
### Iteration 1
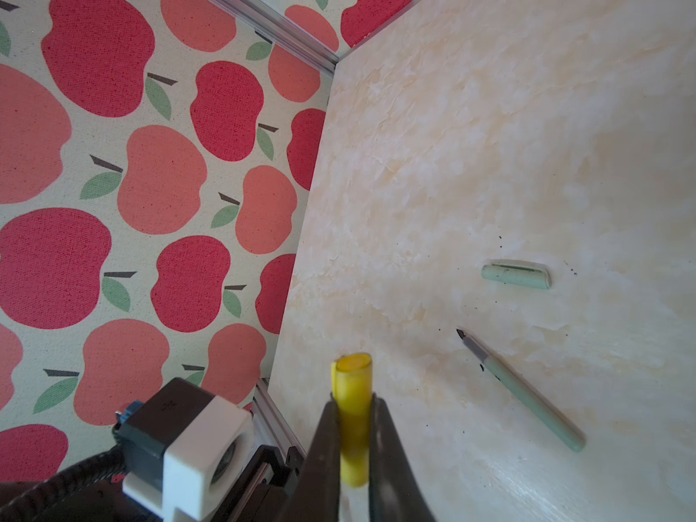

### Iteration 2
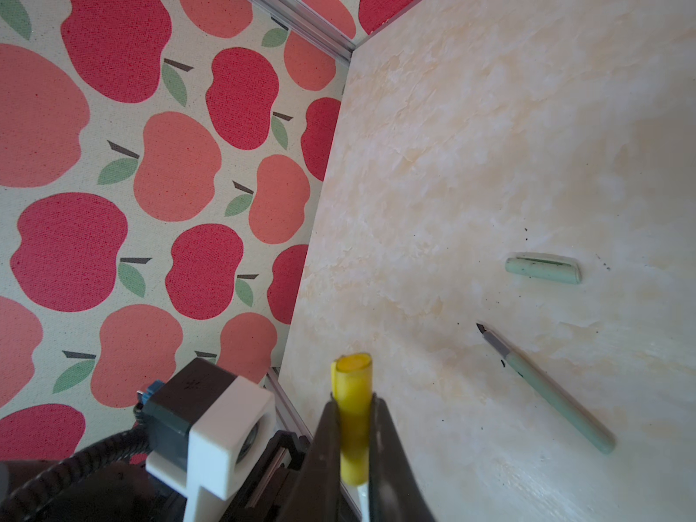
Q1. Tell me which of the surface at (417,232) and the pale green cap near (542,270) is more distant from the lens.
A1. surface at (417,232)

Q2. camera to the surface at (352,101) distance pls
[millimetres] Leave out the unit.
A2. 596

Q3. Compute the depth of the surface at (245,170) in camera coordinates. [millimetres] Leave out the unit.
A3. 612

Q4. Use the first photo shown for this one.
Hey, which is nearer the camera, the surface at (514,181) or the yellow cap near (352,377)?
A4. yellow cap near (352,377)

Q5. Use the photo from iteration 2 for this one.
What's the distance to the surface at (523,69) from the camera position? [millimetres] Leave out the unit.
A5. 297

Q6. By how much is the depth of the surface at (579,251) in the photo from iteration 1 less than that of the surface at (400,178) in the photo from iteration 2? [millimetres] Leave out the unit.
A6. 200

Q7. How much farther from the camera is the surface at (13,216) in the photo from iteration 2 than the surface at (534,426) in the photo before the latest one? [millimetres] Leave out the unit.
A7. 206

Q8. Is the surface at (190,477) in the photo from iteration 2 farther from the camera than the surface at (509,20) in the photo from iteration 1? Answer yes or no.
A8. No

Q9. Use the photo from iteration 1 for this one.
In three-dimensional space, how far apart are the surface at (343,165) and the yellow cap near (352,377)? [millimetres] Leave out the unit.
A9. 508

